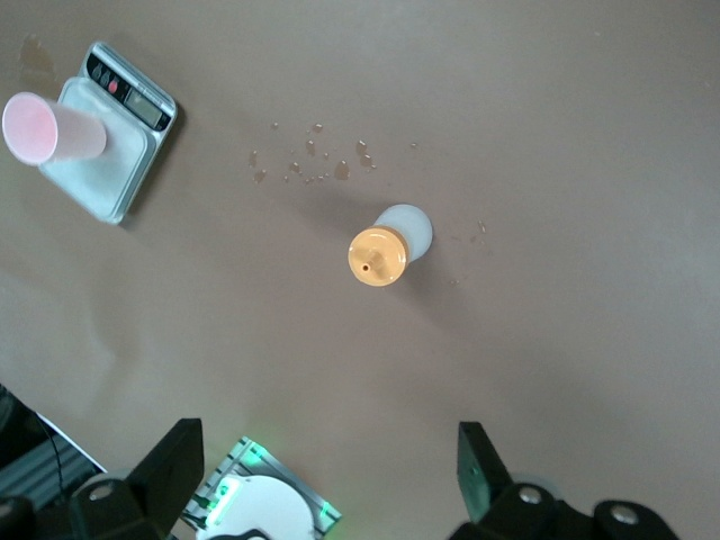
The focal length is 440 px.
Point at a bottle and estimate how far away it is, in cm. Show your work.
Position in the image: (398, 239)
Endpoints: (373, 226), (408, 264)
Span in the image = sqrt((408 - 373)**2 + (264 - 226)**2) = 52 px
Real span ~ 4.5 cm
Distance = focal length * real span / span in the image = 440 * 4.5 / 52 = 38.1 cm
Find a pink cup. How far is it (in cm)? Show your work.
Position in the image: (43, 129)
Endpoints: (41, 163), (62, 105)
Span in the image = sqrt((62 - 41)**2 + (163 - 105)**2) = 62 px
Real span ~ 7.2 cm
Distance = focal length * real span / span in the image = 440 * 7.2 / 62 = 51.1 cm
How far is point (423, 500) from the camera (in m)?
0.62
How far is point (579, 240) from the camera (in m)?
0.49
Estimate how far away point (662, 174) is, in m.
0.46
